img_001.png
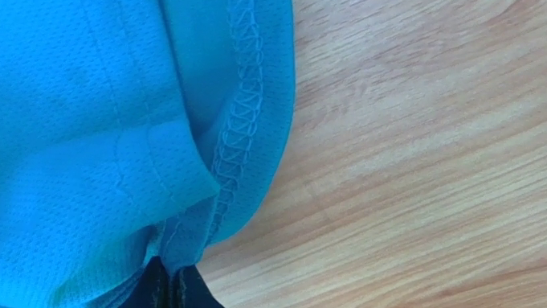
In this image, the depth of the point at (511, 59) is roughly 13.0cm.
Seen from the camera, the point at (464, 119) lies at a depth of 13.6cm.
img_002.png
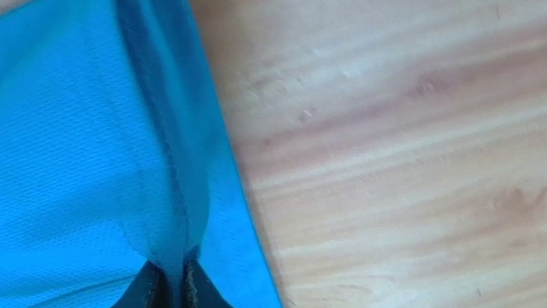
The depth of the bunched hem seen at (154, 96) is 15.5cm.
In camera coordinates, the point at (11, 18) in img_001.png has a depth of 11.4cm.
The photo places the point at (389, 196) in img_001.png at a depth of 14.4cm.
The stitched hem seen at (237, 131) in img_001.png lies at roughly 12.7cm from the camera.
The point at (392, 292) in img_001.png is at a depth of 15.9cm.
